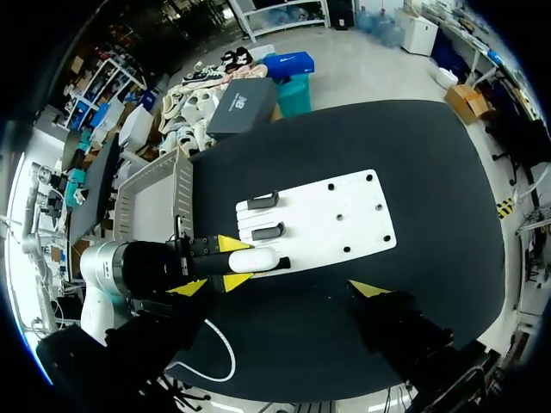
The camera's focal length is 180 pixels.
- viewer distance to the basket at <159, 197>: 476 mm
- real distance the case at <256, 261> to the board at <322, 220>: 194 mm
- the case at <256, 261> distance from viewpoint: 168 mm
